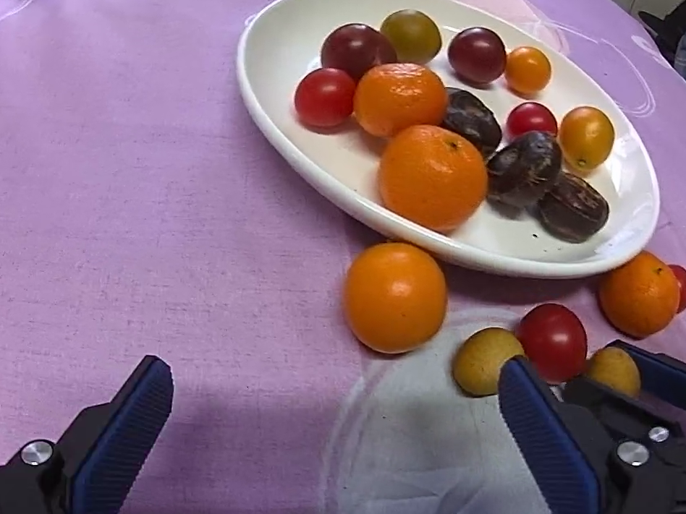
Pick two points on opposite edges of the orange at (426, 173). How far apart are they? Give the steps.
Physical size ≈ 4.6 cm
Edge pixels: (382, 154), (484, 199)
Size in pixels = sqrt((484 - 382)^2 + (199 - 154)^2) = 111 px
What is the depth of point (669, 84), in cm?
38.3
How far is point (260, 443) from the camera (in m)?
0.136
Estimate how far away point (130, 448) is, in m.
0.084
